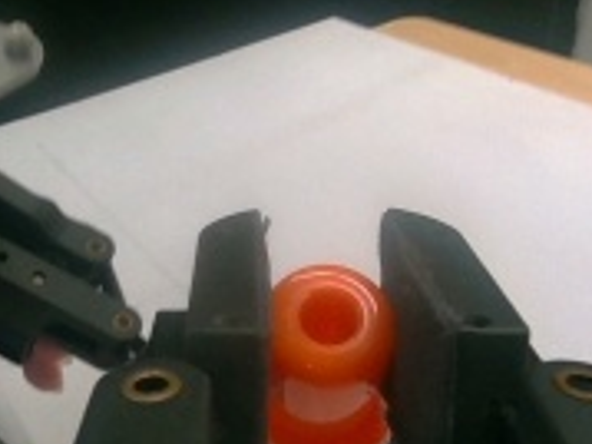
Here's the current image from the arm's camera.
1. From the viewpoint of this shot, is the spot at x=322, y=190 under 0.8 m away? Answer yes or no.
Yes.
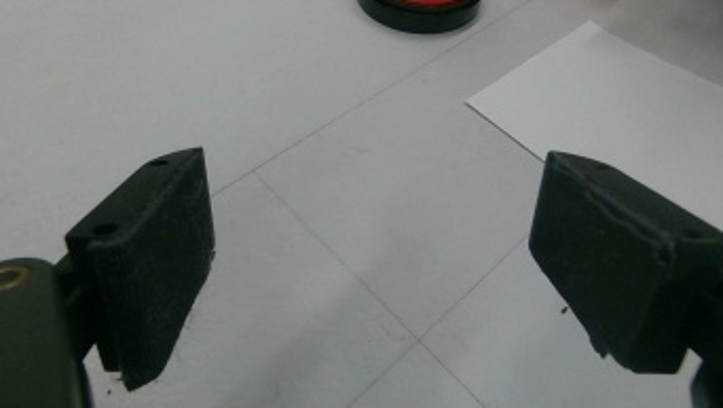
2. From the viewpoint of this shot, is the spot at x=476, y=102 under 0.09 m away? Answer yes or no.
No.
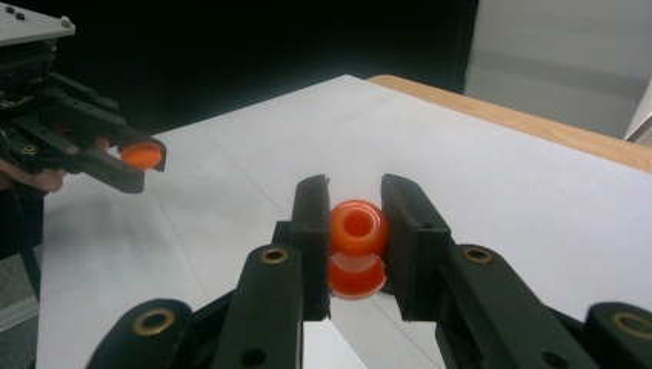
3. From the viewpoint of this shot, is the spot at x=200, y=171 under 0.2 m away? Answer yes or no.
No.
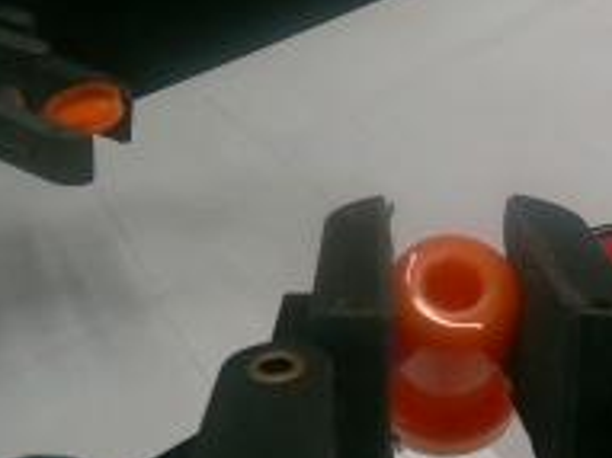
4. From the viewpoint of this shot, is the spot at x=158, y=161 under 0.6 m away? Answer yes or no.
Yes.
